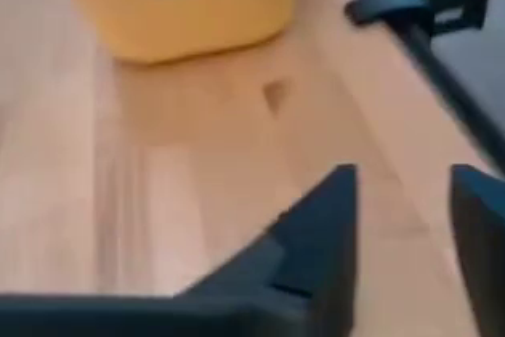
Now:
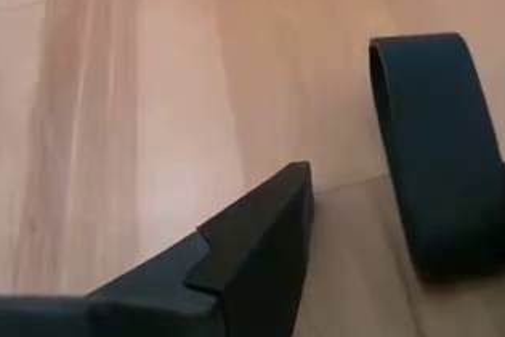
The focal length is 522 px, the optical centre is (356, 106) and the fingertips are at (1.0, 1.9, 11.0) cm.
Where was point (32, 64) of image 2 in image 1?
[89, 238]
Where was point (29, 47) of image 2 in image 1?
[86, 227]
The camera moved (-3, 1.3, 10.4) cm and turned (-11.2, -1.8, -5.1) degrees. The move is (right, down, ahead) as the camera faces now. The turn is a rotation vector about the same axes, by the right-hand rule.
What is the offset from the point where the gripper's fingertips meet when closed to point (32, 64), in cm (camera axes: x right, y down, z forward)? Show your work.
Match in image 1: (89, 238)
Lens distortion: small
Without the rotation = (89, 238) rotated by (11.2, 1.8, 5.1) degrees = (110, 110)
Parallax in x = 110 - 32 = 78 px
Pixels from centre = 110 - 356 = -246 px
Depth = (focal length * move right - pixels from centre * move ahead) / parallax = (522 * (-3) - (-246) * 10.4) / 78 = (-1566 - (-2558.4)) / 78 = 992.4 / 78 = 12.7 cm
Right of the camera = (x - centre x) * depth / focal length = (32 - 356) * 12.7 / 522 = -7.9 cm
Down from the camera = (y - centre y) * depth / focal length = (64 - 106) * 12.7 / 522 = -1.0 cm
From the fingertips = (right, down, depth) - fingertips = (-7.9, -1.0, 12.7) - (1.0, 1.9, 11.0) = (-8.9, -2.9, 1.7) cm
If I closed now, would that point be between the fingertips? no
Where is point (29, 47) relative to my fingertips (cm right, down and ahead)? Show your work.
Match in image 1: (86, 227)
Lens distortion: small
Without the rotation = (86, 227) rotated by (11.2, 1.8, 5.1) degrees = (107, 99)
Parallax in x = 107 - 29 = 78 px
Pixels from centre = 107 - 356 = -249 px
Depth = (focal length * move right - pixels from centre * move ahead) / parallax = (522 * (-3) - (-249) * 10.4) / 78 = (-1566 - (-2589.6)) / 78 = 1023.6 / 78 = 13.1 cm
Right of the camera = (x - centre x) * depth / focal length = (29 - 356) * 13.1 / 522 = -8.2 cm
Down from the camera = (y - centre y) * depth / focal length = (47 - 106) * 13.1 / 522 = -1.5 cm
From the fingertips = (right, down, depth) - fingertips = (-8.2, -1.5, 13.1) - (1.0, 1.9, 11.0) = (-9.2, -3.4, 2.1) cm
If I closed now, would that point be between the fingertips? no
